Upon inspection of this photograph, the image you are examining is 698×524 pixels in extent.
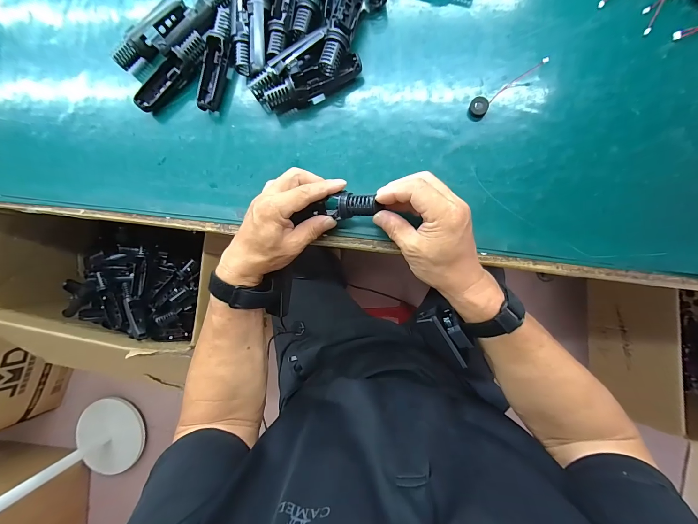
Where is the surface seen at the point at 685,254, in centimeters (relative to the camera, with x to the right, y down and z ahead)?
(36.0, -0.8, 31.9)

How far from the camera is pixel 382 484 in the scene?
0.226m

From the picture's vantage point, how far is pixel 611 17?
335 mm

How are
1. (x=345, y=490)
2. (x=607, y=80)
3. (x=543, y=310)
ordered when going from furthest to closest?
(x=543, y=310), (x=607, y=80), (x=345, y=490)

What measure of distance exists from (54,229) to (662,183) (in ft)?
3.761

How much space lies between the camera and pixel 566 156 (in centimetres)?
33.6

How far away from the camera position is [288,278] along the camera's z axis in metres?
0.382

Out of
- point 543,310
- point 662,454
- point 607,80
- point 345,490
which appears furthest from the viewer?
point 543,310

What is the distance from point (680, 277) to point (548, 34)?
0.306m

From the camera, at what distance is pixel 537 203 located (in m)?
0.338

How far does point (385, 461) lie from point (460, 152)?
0.329 metres

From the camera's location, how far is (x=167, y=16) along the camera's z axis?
394 mm

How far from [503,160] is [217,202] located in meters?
0.356

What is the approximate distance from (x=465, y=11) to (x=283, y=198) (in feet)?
1.059

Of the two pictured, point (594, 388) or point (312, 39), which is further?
point (312, 39)

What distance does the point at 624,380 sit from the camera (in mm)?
802

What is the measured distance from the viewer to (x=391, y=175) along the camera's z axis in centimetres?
36.3

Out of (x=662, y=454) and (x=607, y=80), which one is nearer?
(x=607, y=80)

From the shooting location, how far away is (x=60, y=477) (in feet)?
3.504

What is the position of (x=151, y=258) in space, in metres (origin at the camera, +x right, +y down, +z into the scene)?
(-0.406, -0.007, 0.613)

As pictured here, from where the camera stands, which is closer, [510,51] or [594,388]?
[594,388]

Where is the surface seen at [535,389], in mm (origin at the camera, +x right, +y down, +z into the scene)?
(185, 127, 296)
